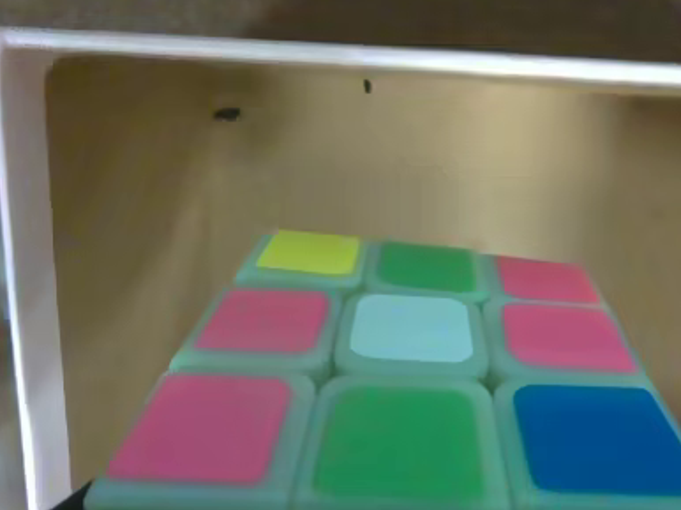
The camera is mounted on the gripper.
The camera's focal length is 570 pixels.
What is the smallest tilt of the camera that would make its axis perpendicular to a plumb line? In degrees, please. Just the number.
72
